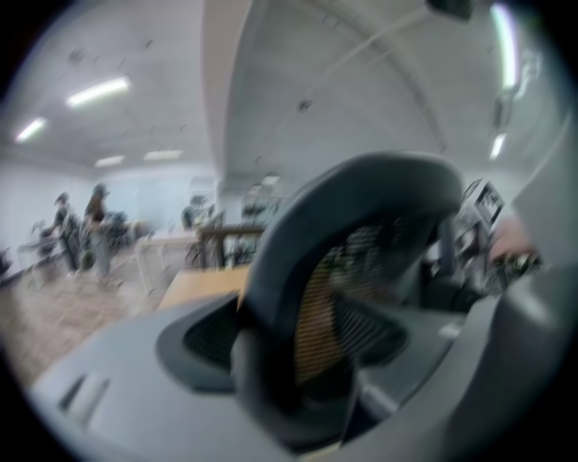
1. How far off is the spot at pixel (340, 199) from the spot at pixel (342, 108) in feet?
roughly 13.1 ft
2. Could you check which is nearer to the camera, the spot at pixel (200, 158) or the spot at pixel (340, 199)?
the spot at pixel (340, 199)
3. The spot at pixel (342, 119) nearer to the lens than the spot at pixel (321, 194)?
nope
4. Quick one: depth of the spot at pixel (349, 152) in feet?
roughly 15.5 ft
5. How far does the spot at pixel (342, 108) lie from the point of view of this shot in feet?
roughly 8.3 ft
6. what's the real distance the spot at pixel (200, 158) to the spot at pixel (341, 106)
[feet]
roughly 17.8 ft
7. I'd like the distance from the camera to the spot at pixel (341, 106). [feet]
roughly 8.0 ft
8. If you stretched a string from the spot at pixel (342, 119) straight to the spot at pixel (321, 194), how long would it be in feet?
roughly 14.1 ft
